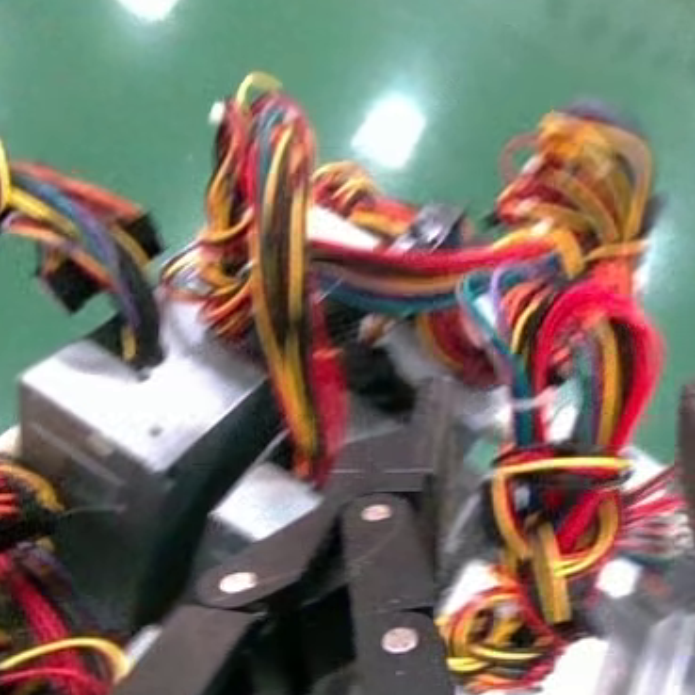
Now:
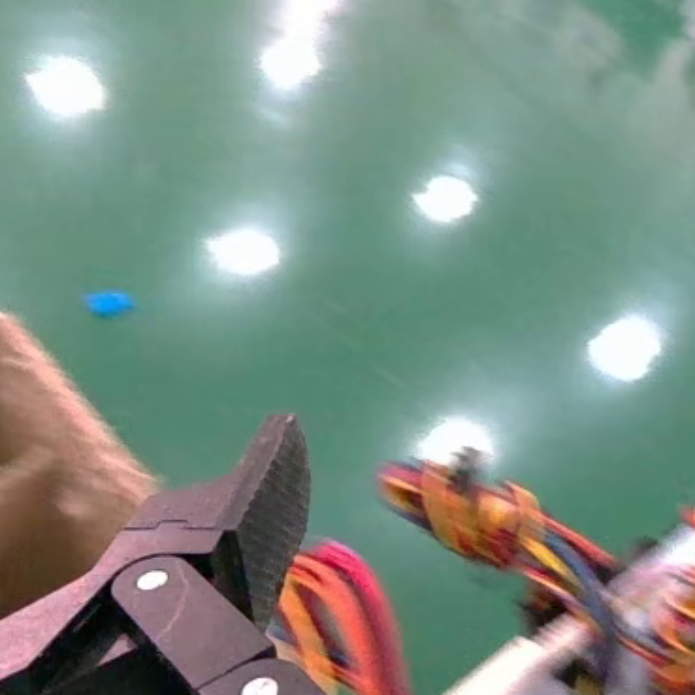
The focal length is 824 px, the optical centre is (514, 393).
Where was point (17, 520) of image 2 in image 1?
out of view
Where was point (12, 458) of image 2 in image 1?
out of view
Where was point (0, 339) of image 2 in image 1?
out of view
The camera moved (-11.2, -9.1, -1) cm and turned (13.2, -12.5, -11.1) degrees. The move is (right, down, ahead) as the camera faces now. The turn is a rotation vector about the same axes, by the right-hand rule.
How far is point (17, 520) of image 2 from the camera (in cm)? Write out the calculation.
In image 1: out of view, so can't triangulate
Estimated depth ≈ 37.2 cm
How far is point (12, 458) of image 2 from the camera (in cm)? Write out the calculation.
In image 1: out of view, so can't triangulate
Estimated depth ≈ 40.8 cm
